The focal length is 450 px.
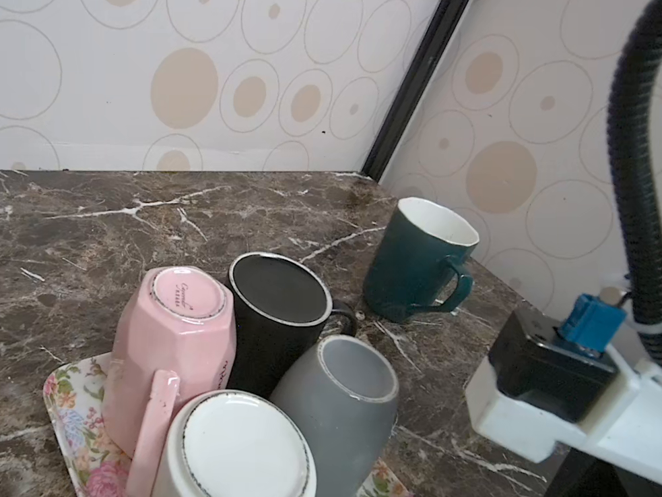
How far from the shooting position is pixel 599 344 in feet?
0.65

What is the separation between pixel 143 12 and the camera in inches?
20.97

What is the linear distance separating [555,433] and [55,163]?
0.59 m

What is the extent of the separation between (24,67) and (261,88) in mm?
341

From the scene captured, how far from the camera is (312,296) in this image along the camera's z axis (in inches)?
13.48

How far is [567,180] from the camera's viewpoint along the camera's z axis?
0.76 metres

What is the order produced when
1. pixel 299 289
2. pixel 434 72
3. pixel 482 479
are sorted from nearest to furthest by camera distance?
pixel 299 289 → pixel 482 479 → pixel 434 72

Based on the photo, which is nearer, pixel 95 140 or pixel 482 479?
pixel 482 479

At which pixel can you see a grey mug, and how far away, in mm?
(335, 424), 273 mm

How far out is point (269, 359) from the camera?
1.024ft

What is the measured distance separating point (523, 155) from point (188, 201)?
514 mm

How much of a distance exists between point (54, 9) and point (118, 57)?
0.295 ft

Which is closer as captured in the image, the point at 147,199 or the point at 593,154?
the point at 147,199

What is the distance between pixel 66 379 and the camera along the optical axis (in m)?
0.29

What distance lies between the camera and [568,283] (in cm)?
76.3

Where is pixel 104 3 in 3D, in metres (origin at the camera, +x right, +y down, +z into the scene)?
(-0.265, -0.269, 0.497)

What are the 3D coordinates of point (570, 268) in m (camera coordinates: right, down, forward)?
(0.320, 0.031, 0.760)

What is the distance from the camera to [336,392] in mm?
274
